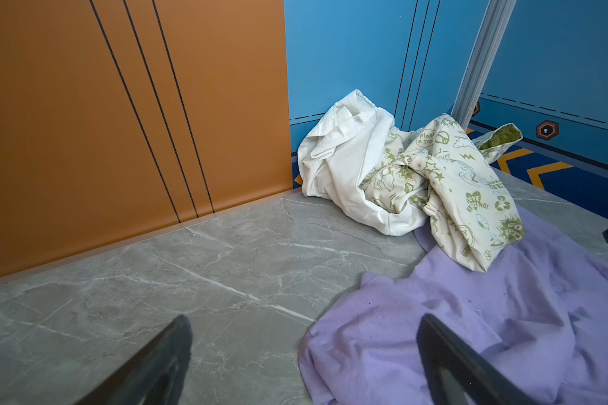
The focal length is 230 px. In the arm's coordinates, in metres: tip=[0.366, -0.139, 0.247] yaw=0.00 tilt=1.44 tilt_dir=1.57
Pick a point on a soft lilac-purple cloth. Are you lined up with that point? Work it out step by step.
Soft lilac-purple cloth: pixel (547, 316)
Where the gripper would land if it went straight down: below the image
Error right in the image ≈ 0.321 m
Error up in the image ≈ 0.120 m
Image right, in the arm's axes = (cos(yaw), sin(yaw)) = (cos(0.00), sin(0.00)) = (1.000, 0.000)
Image up, in the arm's axes = (-sin(yaw), cos(yaw)) = (0.000, 1.000)
Move = error right · image right + error up · image up = 0.321 · (1.000, 0.000) + 0.120 · (0.000, 1.000) = (0.321, 0.120) m
New position = tip + move = (0.366, -0.139) + (0.321, 0.120) = (0.687, -0.019) m
Distance to move = √(0.321² + 0.120²) = 0.343 m
Lined up (within 0.02 m)? 0.343 ≥ 0.02, so no
